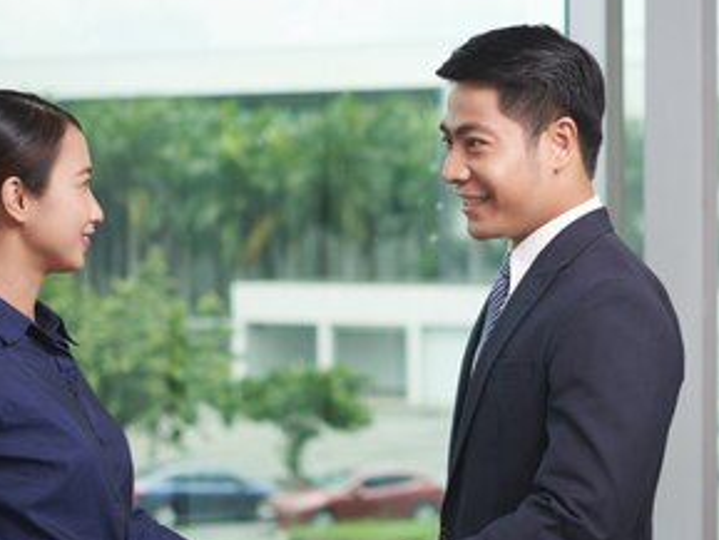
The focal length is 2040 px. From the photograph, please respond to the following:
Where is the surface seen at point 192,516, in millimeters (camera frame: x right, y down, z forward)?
(-668, 989, 8230)

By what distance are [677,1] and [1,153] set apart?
2.72 metres

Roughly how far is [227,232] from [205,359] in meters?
0.65

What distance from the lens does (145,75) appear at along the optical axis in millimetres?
7882

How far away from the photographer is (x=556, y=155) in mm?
2453

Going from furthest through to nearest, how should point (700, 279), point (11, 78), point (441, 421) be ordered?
1. point (441, 421)
2. point (11, 78)
3. point (700, 279)

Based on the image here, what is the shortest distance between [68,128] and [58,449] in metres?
0.37

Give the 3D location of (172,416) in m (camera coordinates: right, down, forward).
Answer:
(-0.73, 0.58, 8.10)

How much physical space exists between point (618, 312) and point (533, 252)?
169 millimetres

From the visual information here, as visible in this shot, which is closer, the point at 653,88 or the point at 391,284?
the point at 653,88

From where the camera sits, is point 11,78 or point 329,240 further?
point 329,240

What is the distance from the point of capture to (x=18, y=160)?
2.26 metres

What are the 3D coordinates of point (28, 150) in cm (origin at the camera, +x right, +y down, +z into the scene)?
(-36, -13, 227)

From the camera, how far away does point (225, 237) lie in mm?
8735

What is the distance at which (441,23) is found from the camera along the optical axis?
9.10m

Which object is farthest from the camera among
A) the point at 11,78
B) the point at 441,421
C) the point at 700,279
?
the point at 441,421

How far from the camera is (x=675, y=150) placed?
468 centimetres

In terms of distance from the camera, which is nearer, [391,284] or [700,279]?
[700,279]

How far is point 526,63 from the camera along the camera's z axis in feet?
8.00

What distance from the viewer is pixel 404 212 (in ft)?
30.4

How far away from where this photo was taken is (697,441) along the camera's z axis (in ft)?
15.3

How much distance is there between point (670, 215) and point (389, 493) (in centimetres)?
453

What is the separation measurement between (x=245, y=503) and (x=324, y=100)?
5.84ft
